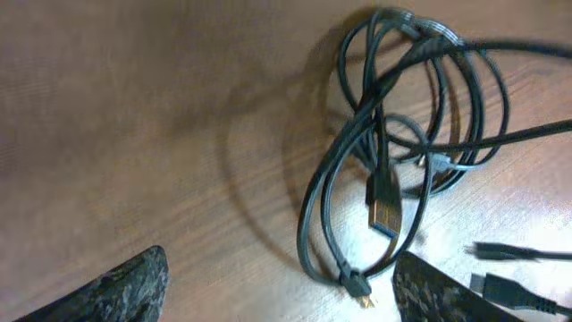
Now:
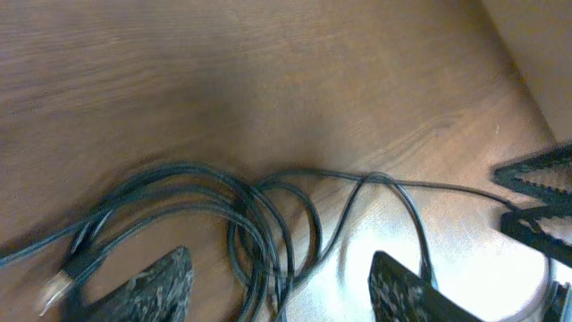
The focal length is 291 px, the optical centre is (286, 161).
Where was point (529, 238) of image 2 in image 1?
out of view
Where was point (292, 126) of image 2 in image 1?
[388, 38]
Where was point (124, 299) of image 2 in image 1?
on the gripper
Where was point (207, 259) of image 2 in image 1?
[288, 166]
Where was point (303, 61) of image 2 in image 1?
out of view
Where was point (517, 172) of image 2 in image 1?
out of view
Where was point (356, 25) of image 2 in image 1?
out of view
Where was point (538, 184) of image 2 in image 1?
out of view
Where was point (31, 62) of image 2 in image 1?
out of view
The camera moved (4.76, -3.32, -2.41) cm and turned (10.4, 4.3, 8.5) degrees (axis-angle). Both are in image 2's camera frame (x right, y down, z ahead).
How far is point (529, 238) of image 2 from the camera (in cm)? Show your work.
Match in image 1: out of view, so can't triangulate
Estimated depth ≈ 17.7 cm
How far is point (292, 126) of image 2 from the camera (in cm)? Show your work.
Match in image 1: (388, 38)
Lens distortion: small
With the camera's turn undone = (388, 38) rotated by (-10.4, -4.3, -8.5) degrees = (345, 87)
Disparity in x = 345 - 292 = 53 px
Pixels from centre = 345 - 286 = 59 px
Depth = (focal length * move right - pixels from centre * move ahead) / disparity = (291 * 4.76 - 59 * (-2.41)) / 53 = (1385.16 - (-142.19)) / 53 = 1527.35 / 53 = 28.8 cm
